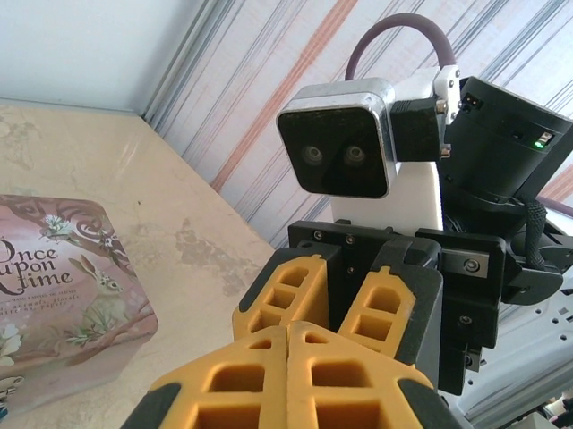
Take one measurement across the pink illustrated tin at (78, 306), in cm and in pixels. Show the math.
Physical span ≈ 19.0 cm
Opposite edges: (78, 200), (78, 391)
Apparent span = 391 - 200 = 191 px
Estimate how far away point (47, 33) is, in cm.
62.3
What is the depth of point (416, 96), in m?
0.126
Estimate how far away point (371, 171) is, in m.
0.136
